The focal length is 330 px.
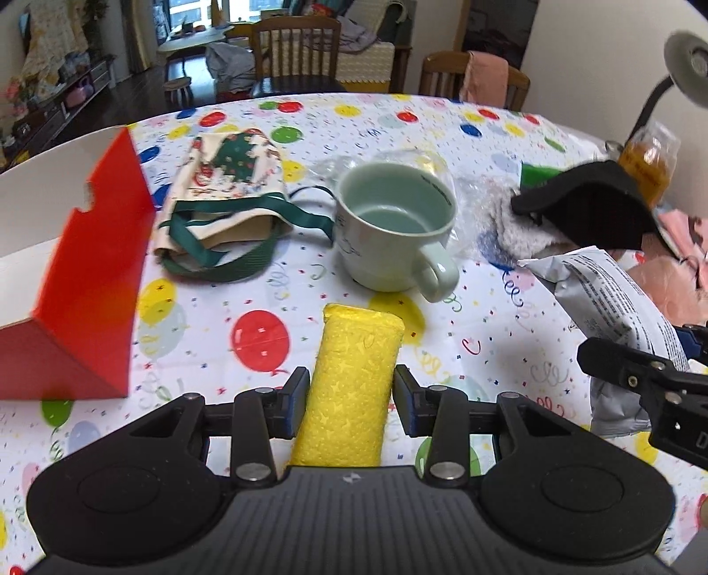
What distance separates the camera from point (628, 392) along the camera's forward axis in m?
0.12

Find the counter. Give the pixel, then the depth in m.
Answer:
[443, 128], 0.453 m

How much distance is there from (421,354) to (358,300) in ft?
0.21

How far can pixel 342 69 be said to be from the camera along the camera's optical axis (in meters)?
1.48

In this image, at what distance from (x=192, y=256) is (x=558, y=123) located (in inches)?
44.07

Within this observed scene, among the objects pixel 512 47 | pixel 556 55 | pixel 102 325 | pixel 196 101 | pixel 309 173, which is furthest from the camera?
pixel 512 47

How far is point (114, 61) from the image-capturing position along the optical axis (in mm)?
2490

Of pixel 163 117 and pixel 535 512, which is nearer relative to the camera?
pixel 535 512

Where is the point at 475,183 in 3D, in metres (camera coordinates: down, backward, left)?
(-0.135, -0.363, -0.150)

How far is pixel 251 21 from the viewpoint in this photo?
2995 millimetres

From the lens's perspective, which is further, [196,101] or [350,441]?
[196,101]

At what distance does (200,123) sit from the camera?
424mm

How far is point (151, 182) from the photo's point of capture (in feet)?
1.09

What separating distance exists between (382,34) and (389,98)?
1.51 m

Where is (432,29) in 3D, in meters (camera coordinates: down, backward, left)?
(-1.608, -1.478, -0.498)

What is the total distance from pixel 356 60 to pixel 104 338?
1.84 meters

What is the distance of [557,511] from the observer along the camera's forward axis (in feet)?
0.13

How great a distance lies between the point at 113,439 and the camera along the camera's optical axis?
5.9 centimetres
